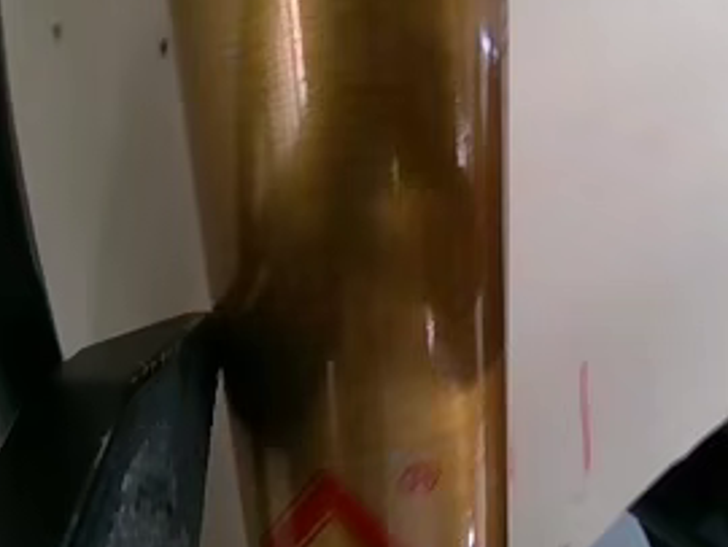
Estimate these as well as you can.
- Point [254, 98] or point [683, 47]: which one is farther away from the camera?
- Point [683, 47], by depth.
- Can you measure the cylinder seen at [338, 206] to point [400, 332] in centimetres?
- 1.2cm or so.
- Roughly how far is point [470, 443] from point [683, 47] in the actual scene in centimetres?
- The distance is about 7.8cm.
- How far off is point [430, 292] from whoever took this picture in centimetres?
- It's about 8.4cm away.
